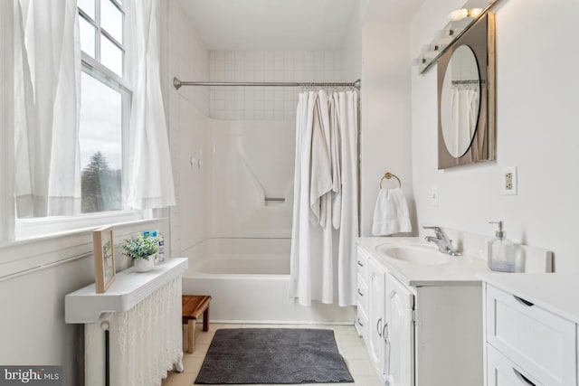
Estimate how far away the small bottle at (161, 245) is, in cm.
189.6
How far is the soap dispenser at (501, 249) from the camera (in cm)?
122.3
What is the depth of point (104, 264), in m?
1.353
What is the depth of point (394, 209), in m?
2.234
